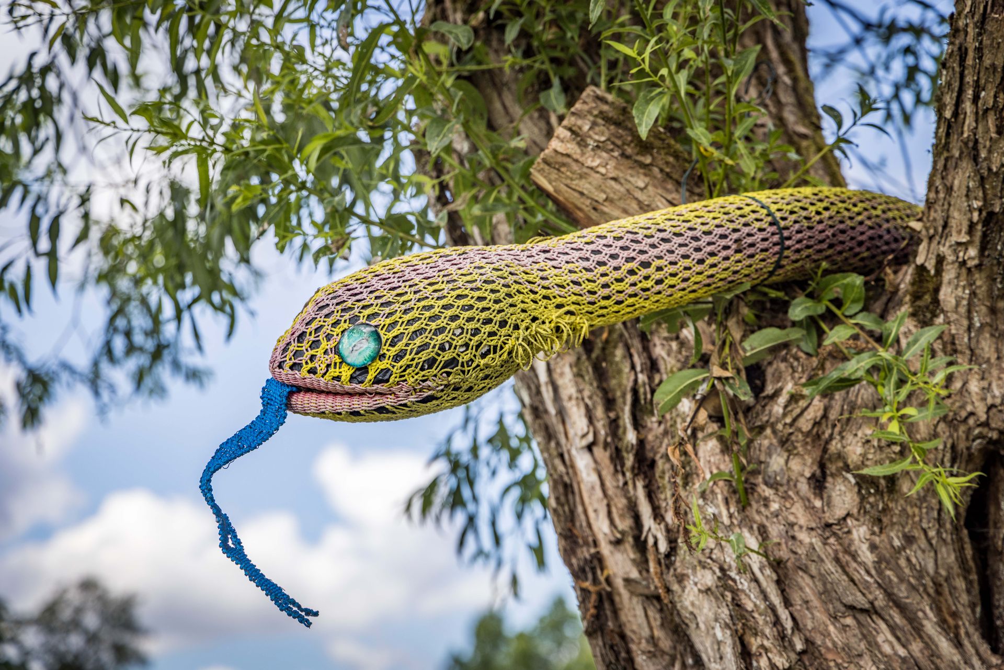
Prompt: I'd like to know the distance between the crocheted snake sculpture at pixel <537, 308> and the blue forked tongue at pixel <223, 521>. Tell me briefly.
Response: Around 36.1 cm.

